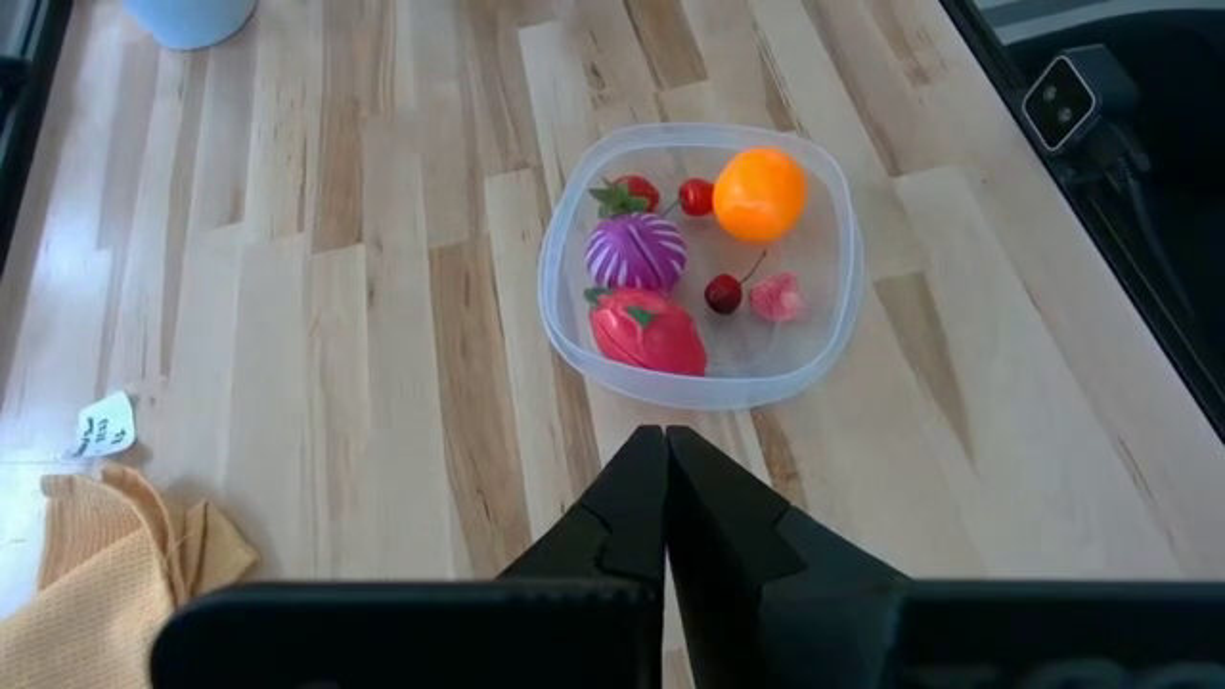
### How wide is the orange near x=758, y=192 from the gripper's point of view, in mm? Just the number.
53

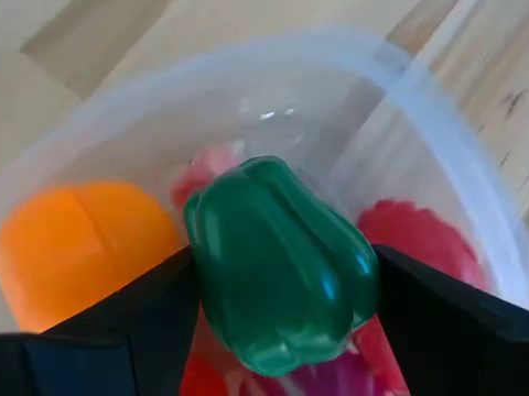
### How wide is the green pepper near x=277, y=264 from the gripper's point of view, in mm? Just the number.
44

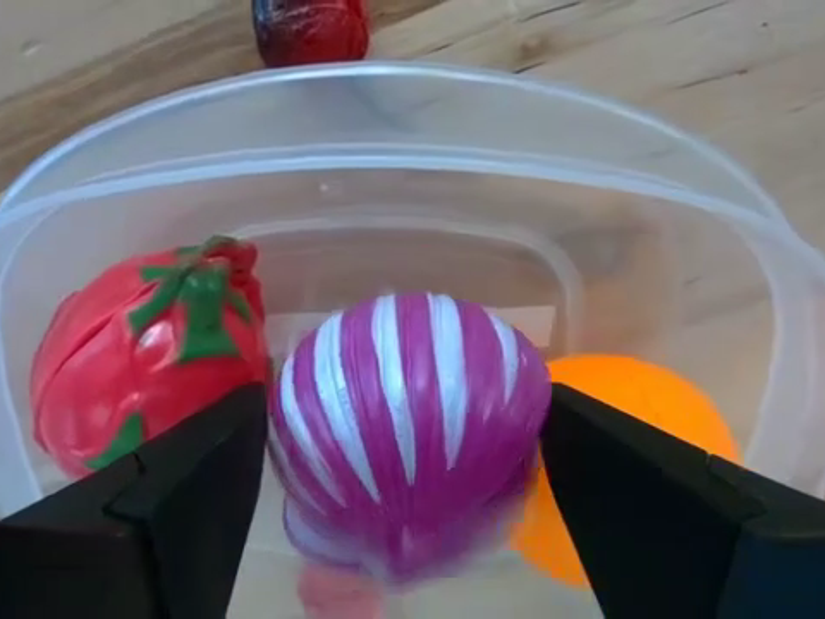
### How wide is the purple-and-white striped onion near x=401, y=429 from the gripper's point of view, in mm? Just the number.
45

